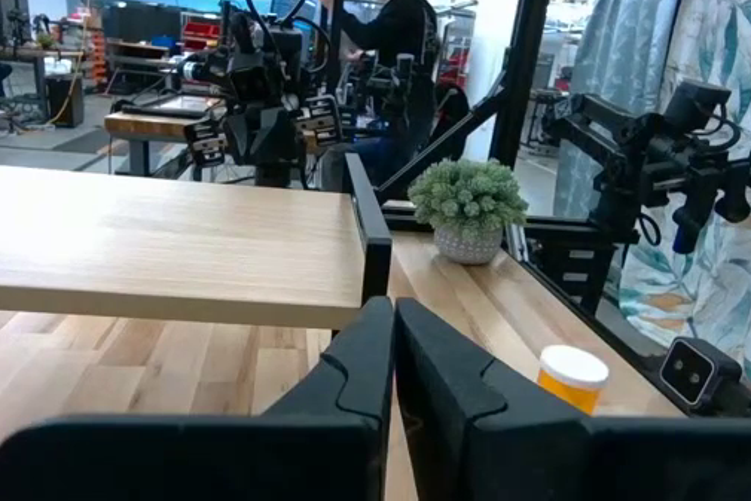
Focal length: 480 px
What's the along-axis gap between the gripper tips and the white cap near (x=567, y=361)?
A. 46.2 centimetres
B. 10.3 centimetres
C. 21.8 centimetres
C
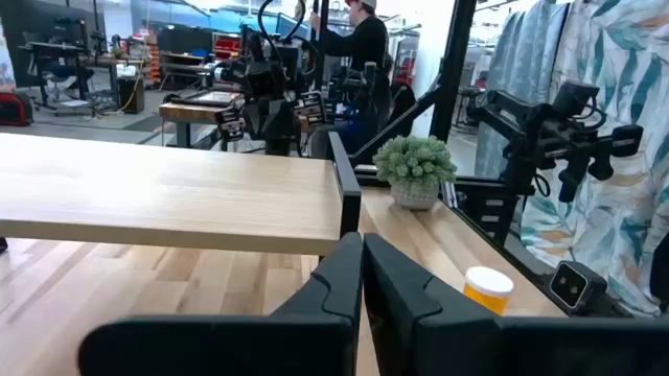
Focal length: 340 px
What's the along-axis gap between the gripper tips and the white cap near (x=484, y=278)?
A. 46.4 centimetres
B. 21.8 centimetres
B
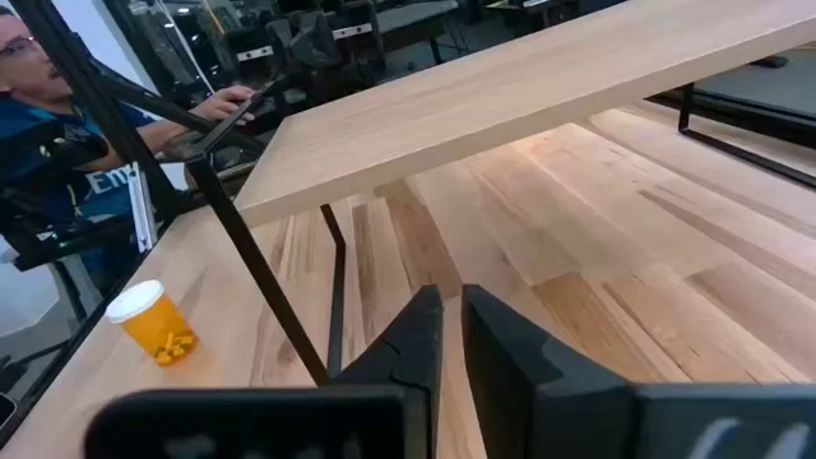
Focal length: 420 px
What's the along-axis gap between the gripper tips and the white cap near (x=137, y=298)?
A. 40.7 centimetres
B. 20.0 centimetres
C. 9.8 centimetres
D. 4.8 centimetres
B
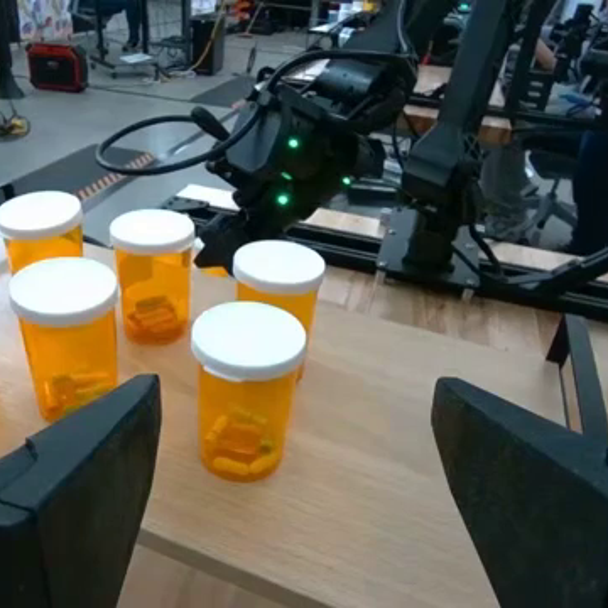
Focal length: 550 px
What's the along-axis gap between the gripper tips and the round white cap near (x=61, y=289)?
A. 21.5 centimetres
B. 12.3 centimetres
B
